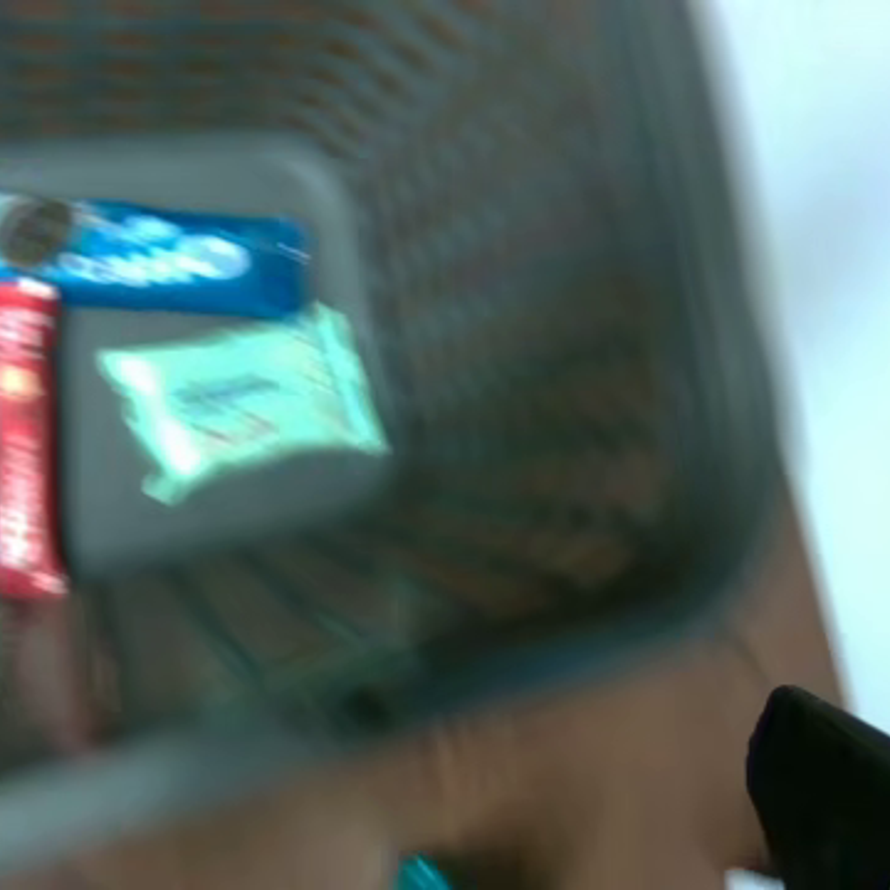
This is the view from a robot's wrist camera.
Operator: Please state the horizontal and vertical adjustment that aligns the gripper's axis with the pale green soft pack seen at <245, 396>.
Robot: Left 63 mm, then down 92 mm.
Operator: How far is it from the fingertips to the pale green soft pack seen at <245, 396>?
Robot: 343 mm.
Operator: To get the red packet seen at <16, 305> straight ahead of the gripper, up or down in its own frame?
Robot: Down.
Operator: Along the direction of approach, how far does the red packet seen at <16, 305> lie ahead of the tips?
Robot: 316 mm.
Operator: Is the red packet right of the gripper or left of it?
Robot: Left.
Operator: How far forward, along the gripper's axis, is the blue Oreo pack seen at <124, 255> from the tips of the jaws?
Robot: 345 mm.
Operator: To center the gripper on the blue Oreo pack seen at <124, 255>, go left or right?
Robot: Left.
